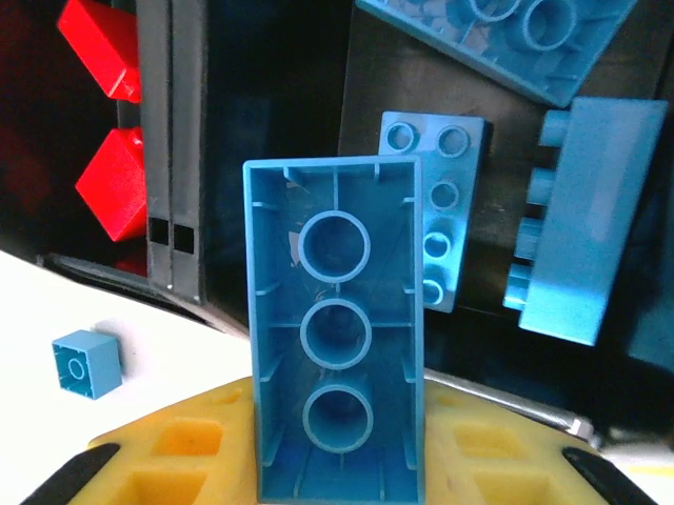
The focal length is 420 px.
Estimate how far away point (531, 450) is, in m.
0.064
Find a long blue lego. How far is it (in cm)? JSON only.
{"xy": [335, 316], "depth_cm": 8.2}
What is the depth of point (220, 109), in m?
0.099
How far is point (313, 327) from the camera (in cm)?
7.9
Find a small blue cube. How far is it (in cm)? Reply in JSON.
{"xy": [84, 363], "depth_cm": 23.9}
